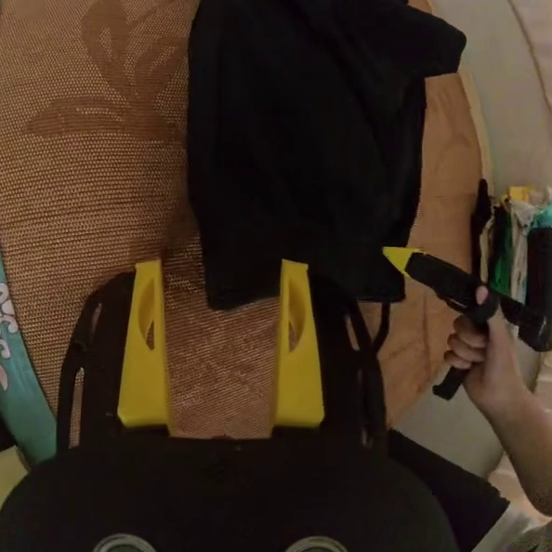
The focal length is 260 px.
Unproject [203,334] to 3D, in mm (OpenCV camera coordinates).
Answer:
(-52, 43, 185)

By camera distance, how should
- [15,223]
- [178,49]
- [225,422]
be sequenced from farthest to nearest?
[225,422], [178,49], [15,223]

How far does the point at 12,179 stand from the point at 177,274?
0.128 m

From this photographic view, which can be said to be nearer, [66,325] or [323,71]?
[66,325]

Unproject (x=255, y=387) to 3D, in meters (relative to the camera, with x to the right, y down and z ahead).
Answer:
(-0.016, 0.097, 0.218)

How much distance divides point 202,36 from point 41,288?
21.9cm

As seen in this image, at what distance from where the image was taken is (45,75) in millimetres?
94

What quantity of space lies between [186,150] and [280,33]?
0.502 feet

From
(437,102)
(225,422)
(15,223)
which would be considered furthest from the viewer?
(437,102)

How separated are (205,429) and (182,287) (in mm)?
127

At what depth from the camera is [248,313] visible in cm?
20.4

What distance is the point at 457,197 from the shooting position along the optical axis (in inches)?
17.54

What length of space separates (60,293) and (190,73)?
17.9 cm

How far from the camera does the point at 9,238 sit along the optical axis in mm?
102

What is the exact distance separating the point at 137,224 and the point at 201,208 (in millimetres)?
45

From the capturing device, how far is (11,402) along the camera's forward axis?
0.107m

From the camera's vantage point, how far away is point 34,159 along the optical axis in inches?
4.09

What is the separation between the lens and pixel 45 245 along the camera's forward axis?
11.7 cm

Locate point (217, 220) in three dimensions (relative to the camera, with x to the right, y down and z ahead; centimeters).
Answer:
(-4.0, -3.9, 17.8)

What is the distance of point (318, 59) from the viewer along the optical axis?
0.673ft

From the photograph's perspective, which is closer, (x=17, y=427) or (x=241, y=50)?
(x=17, y=427)

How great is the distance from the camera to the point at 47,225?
0.116 m

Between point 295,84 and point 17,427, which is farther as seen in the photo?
point 295,84
